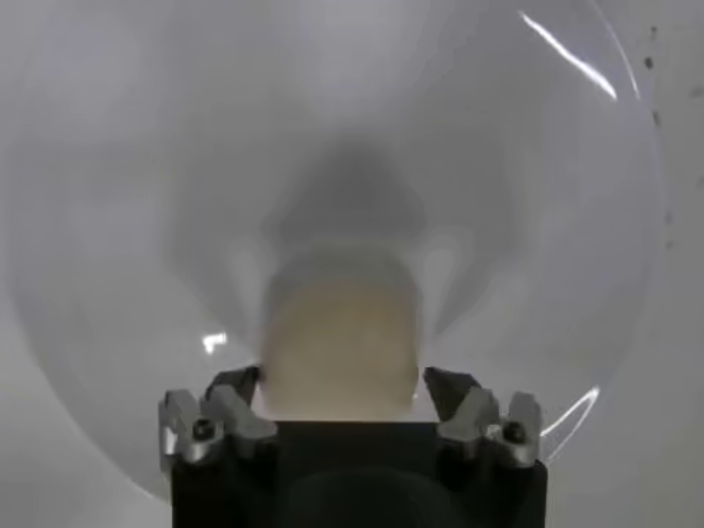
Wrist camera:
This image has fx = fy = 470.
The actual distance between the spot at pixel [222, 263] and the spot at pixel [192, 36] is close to 11.0 cm.
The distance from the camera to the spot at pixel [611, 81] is 24.8 cm.
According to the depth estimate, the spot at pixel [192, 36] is 21.9 cm from the camera.
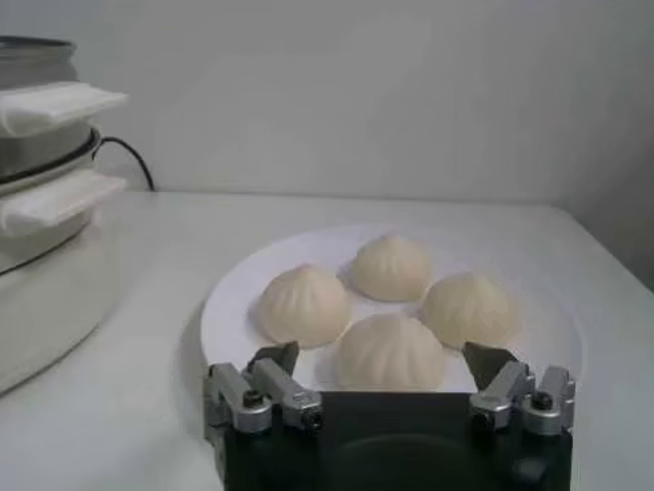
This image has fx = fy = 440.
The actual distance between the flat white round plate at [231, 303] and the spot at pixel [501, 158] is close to 44.1 cm.
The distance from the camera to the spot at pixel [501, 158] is 61.5 cm.
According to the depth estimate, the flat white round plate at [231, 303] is 39.4 cm from the camera.
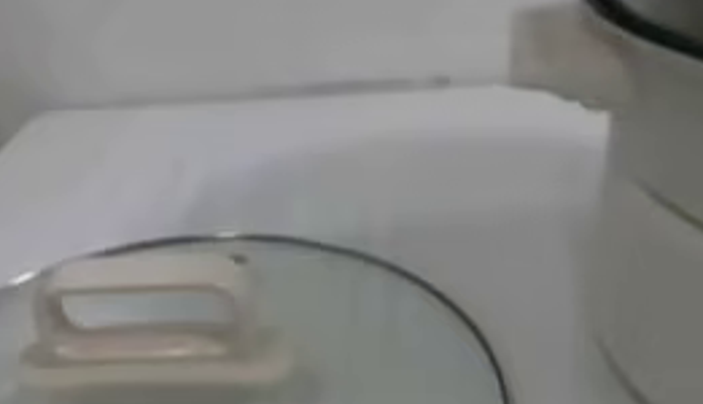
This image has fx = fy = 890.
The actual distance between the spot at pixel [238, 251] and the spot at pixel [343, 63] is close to 26.2 cm.
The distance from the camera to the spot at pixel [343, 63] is 69.3 cm.
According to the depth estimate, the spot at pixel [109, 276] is 33.0 cm from the camera.
